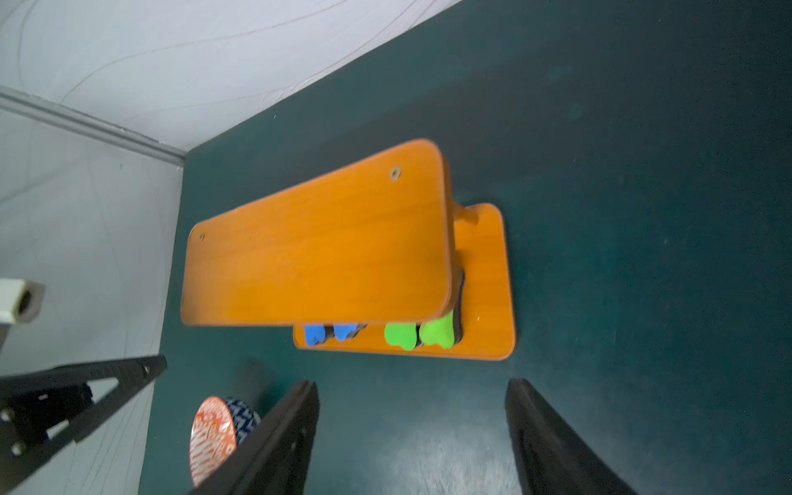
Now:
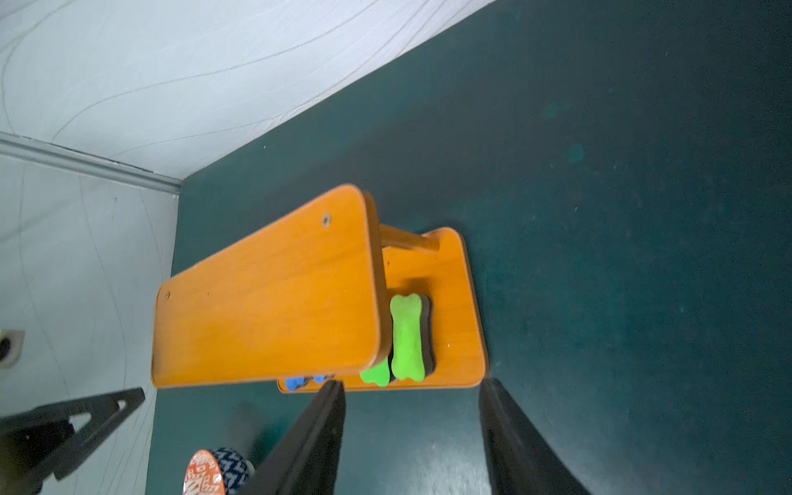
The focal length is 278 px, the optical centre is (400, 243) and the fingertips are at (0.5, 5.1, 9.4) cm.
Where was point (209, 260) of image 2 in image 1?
[252, 205]
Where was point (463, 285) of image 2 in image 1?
[500, 261]
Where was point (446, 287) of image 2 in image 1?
[480, 262]
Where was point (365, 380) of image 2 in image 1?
[390, 342]
